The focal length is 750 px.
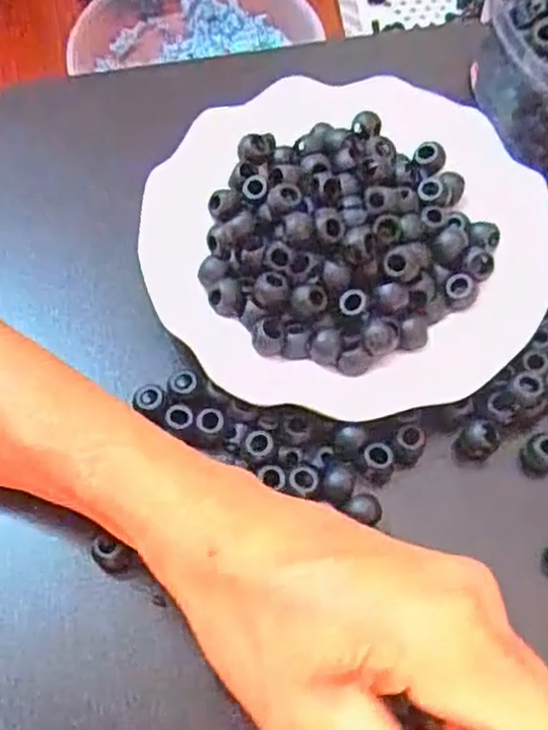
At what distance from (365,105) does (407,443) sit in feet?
0.583

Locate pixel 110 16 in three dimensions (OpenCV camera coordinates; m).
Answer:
(-0.167, -0.348, 0.771)

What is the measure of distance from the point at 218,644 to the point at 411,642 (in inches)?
2.13

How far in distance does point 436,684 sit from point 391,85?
29.8 centimetres

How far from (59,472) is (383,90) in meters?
0.253

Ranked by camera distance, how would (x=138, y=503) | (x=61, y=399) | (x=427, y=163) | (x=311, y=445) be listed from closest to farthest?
(x=138, y=503)
(x=61, y=399)
(x=311, y=445)
(x=427, y=163)

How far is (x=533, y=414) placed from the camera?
324 millimetres

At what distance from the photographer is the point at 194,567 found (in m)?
0.212

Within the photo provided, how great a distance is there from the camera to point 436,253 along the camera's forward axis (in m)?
0.342

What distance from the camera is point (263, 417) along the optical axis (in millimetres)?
317

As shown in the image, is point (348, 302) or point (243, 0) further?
point (243, 0)

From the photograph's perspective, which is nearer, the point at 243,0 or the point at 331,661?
the point at 331,661

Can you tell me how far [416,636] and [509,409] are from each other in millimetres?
156

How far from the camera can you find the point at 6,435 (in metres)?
0.264

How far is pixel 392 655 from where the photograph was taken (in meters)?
0.184

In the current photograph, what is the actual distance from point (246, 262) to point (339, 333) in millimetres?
54

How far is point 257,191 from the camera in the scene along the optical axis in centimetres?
35.9

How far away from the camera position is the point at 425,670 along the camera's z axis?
183 mm

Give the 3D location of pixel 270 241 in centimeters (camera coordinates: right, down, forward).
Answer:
(-0.2, -5.3, 33.4)

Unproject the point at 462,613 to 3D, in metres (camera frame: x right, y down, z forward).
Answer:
(0.047, 0.063, 0.187)

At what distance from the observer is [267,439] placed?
12.21 inches

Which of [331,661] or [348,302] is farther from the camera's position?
[348,302]

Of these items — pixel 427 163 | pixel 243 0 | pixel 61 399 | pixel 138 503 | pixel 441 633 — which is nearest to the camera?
pixel 441 633
